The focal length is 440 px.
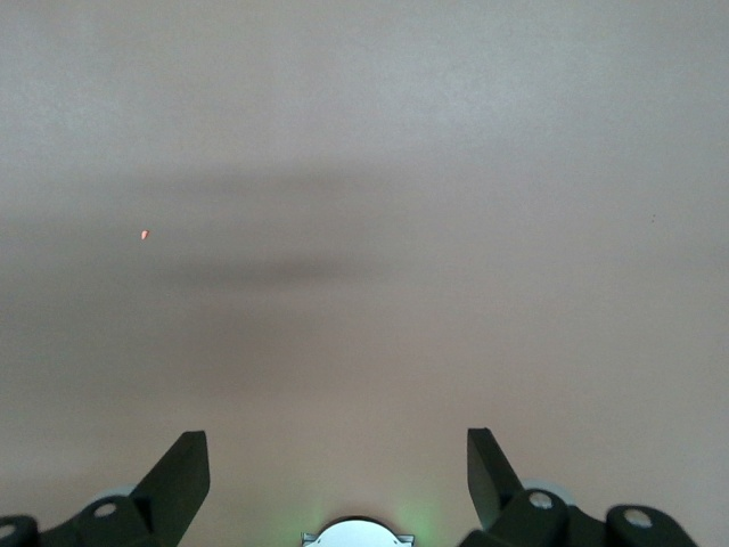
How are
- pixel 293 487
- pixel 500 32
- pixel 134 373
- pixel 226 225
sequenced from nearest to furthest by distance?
1. pixel 500 32
2. pixel 226 225
3. pixel 134 373
4. pixel 293 487

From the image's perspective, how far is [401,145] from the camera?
53.4 centimetres

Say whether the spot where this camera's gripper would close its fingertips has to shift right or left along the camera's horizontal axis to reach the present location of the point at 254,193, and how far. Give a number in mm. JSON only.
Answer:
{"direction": "left", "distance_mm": 132}

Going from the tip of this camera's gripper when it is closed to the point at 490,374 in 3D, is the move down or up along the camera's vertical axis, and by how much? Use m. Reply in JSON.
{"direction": "down", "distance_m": 0.082}

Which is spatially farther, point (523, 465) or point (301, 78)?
point (523, 465)

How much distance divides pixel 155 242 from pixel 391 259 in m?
0.314

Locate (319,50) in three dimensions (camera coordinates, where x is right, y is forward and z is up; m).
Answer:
(-0.055, 0.504, 0.258)

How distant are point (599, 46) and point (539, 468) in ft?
1.937

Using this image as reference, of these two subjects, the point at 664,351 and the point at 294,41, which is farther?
the point at 664,351

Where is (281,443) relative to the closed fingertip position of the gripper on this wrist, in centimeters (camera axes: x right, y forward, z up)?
(-12.2, 51.8, -20.2)

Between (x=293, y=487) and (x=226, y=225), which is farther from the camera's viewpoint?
(x=293, y=487)

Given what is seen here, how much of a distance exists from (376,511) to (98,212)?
0.614 m

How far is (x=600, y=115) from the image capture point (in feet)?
1.690

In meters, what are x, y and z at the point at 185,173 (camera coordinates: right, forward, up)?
(-0.230, 0.554, 0.128)

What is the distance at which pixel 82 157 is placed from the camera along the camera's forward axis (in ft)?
1.811

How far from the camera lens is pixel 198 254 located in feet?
1.929

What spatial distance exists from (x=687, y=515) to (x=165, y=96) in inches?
38.55

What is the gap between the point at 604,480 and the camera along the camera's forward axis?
683mm

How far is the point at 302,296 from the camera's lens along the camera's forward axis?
60.2 centimetres

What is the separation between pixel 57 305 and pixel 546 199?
26.79 inches

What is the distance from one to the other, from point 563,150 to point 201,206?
457mm

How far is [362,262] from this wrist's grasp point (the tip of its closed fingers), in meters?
0.427

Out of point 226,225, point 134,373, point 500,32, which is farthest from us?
point 134,373

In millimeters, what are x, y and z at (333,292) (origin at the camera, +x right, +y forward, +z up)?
(-46, 598, -23)

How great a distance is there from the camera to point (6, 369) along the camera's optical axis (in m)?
0.656

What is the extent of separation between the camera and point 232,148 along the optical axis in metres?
0.543

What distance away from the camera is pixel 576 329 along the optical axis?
23.75 inches
